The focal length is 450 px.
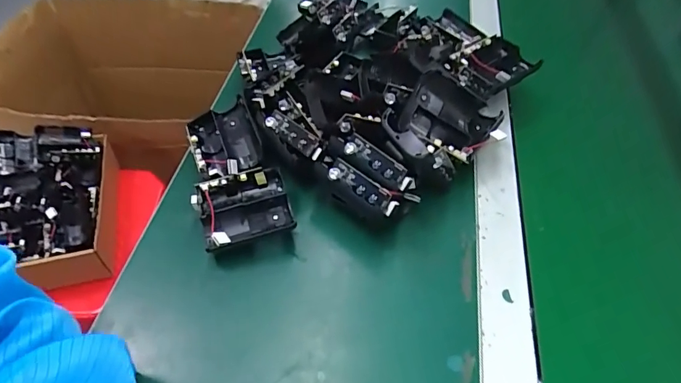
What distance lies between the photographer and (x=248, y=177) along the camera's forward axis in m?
0.404

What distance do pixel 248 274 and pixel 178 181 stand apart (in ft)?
0.390

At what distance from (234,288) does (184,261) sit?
0.051 m

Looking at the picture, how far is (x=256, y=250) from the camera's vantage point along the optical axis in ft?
1.242

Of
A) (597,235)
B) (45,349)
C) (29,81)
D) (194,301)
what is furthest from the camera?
(29,81)

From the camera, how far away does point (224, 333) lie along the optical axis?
0.347 meters

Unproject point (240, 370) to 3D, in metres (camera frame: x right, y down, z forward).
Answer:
(-0.074, 0.132, 0.329)

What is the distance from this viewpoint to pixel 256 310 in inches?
14.16

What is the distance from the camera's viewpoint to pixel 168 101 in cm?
123.6

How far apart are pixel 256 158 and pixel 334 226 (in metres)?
0.103

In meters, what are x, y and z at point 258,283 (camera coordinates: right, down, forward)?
(-0.068, 0.076, 0.371)

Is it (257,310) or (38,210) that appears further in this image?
(38,210)

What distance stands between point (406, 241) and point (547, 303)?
0.134 m

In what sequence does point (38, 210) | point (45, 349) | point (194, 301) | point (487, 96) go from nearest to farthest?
point (45, 349) < point (194, 301) < point (487, 96) < point (38, 210)

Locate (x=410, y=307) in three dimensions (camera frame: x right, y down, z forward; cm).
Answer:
(5.7, 9.4, 36.2)

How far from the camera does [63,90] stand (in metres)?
1.266

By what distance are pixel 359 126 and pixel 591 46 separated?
93.6 cm

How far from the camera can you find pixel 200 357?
33.5 centimetres

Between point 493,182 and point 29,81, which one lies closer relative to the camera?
point 493,182

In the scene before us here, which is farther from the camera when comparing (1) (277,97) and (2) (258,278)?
(1) (277,97)

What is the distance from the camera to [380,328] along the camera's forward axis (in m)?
0.352

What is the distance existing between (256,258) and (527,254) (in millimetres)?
243

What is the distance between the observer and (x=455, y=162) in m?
0.432
